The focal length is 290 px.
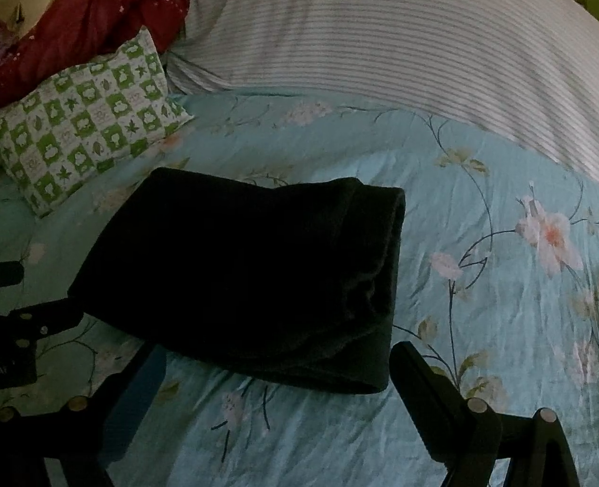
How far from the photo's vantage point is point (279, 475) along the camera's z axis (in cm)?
13.5

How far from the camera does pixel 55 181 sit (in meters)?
0.34

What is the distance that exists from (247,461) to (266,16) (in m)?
0.58

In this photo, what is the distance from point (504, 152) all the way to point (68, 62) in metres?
0.70

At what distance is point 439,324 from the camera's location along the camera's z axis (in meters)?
0.20

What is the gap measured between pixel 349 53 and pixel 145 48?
0.37 meters

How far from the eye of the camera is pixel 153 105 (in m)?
0.44

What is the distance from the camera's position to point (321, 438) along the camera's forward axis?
0.15m

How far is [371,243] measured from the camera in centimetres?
16.3

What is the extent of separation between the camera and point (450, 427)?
64 millimetres

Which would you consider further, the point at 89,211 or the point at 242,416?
the point at 89,211

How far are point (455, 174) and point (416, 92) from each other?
0.16 metres

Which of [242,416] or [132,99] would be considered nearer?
[242,416]

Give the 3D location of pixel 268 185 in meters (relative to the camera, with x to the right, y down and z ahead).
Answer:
(-0.034, -0.066, 0.329)

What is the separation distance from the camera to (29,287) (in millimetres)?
235

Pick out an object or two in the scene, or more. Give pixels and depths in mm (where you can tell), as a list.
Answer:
- pants (242, 272)
- dark red blanket (67, 26)
- bedsheet (493, 282): 230 mm

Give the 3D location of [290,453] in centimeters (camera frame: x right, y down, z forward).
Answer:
(-0.3, 12.7, 14.6)
